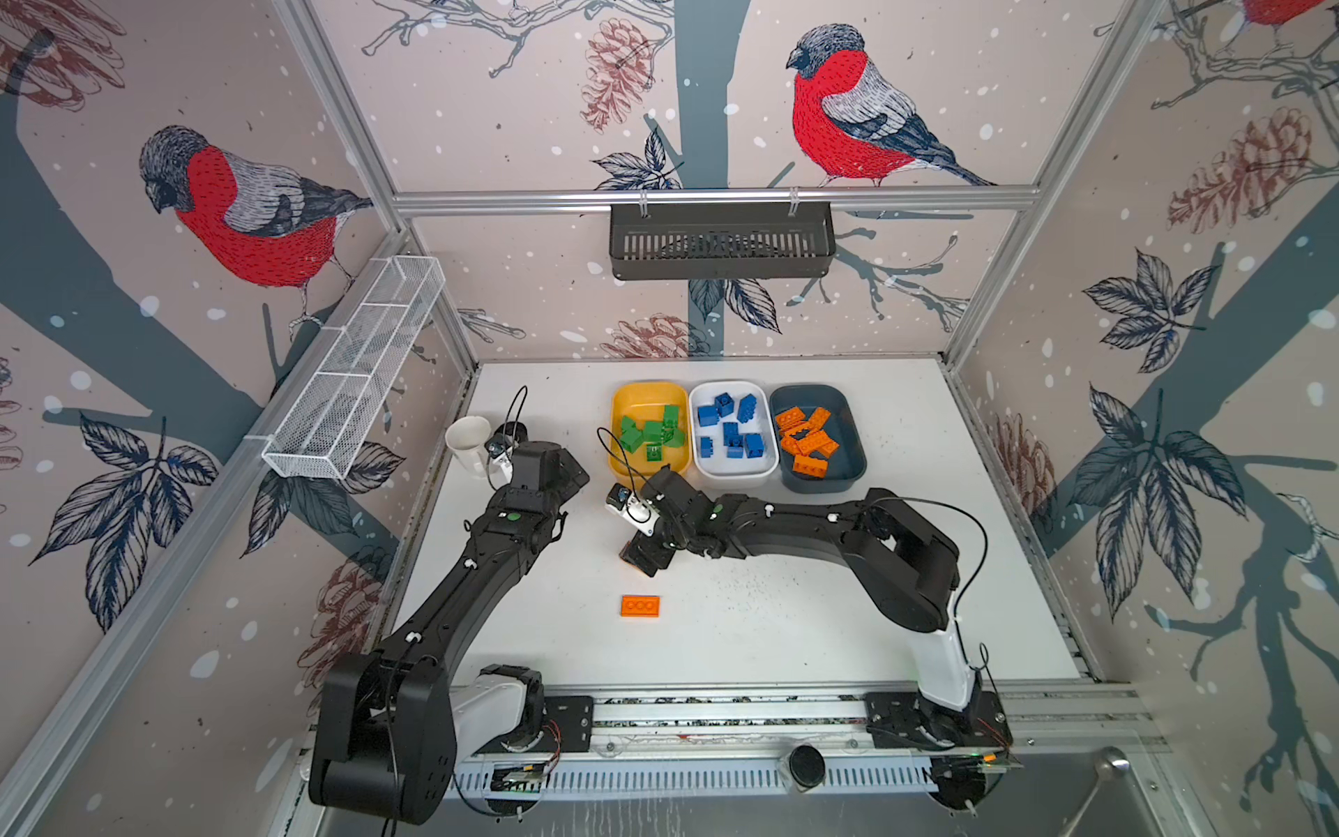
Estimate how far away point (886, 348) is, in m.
1.266
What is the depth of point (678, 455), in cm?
105.1
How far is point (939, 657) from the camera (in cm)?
57.6
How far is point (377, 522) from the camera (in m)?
0.924
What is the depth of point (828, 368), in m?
1.280
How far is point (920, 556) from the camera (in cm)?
53.0
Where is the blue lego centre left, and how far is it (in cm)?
(708, 415), 111.7 cm
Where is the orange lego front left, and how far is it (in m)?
(632, 605), 0.854 m
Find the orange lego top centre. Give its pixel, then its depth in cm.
(814, 466), 101.7 cm
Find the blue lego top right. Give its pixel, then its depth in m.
(754, 444), 1.052 m
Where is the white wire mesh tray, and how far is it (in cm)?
(394, 297), 91.5 cm
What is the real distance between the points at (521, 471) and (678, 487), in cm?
21.3
